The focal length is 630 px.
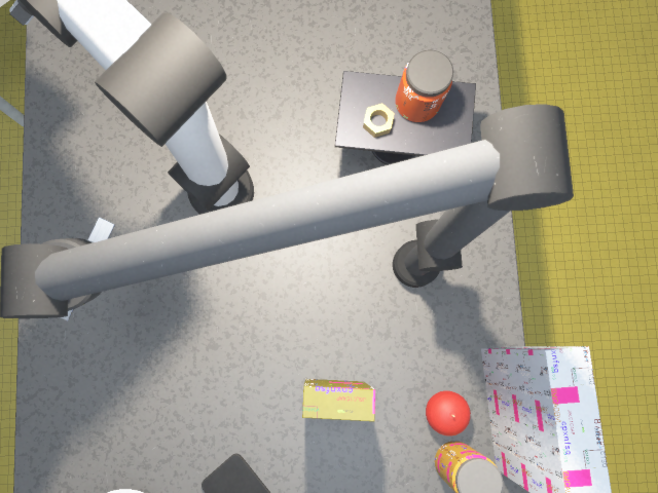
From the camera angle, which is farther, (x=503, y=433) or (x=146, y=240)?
(x=503, y=433)

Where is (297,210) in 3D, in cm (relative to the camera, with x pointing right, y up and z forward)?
(-2.3, 2.6, 45.1)

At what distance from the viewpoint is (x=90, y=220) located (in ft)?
3.272

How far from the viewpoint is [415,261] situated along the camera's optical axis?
0.874 meters

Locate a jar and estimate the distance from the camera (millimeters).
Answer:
(467,469), 810 millimeters

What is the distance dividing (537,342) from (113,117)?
1.157 m

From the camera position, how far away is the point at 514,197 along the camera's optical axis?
1.363ft

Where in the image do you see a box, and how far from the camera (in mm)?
(338, 400), 787 mm

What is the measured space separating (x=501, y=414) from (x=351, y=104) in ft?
1.608

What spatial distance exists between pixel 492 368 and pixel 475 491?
18.6cm

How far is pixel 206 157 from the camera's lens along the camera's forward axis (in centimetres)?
71.8

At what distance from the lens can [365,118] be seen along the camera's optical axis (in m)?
0.880

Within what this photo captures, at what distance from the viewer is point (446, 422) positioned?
90.5 cm

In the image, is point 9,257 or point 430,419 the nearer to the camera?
point 9,257

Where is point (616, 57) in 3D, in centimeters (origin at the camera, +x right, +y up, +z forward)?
(77.1, 51.1, 174.1)

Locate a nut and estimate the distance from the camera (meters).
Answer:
(381, 112), 0.890 meters

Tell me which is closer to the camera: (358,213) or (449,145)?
(358,213)

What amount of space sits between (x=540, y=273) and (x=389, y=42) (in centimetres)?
84.1

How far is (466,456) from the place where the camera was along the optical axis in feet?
2.730

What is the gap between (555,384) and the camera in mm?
705
